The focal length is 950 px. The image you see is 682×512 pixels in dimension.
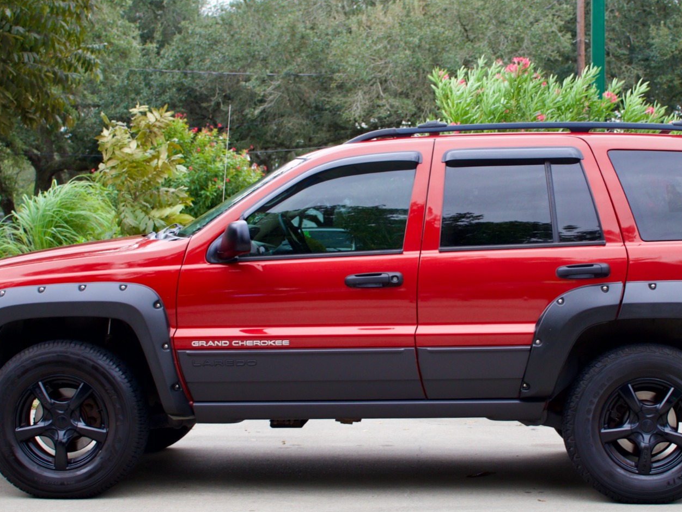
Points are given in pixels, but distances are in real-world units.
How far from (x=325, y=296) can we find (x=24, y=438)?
5.95ft

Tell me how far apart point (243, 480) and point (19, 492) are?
127 centimetres

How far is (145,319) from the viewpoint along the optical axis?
512 cm

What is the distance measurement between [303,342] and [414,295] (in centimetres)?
64

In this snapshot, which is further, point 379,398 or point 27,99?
point 27,99

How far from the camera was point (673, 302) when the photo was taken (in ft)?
16.1

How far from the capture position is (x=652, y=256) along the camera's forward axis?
498cm

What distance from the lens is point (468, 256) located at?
5033 mm

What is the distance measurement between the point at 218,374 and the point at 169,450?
74.0 inches

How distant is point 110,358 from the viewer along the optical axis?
5245 millimetres

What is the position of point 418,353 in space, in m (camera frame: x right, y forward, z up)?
(0.41, 5.01, -0.51)

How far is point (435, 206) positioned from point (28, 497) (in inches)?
109

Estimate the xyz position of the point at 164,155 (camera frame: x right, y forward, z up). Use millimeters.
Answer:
(-2000, 10874, 1143)

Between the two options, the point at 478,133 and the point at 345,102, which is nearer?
the point at 478,133

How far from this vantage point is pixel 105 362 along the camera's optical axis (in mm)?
5195

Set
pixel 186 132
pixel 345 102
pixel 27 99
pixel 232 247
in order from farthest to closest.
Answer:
pixel 345 102
pixel 186 132
pixel 27 99
pixel 232 247

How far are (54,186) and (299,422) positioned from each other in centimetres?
575

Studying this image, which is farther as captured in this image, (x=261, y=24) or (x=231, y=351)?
(x=261, y=24)

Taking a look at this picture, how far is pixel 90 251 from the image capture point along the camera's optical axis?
538cm

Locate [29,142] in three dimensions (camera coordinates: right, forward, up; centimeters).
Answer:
(-1080, 3352, 396)

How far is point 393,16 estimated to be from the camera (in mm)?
34046

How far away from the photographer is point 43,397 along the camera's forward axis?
5240mm

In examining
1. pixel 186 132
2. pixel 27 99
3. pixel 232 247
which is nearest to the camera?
pixel 232 247
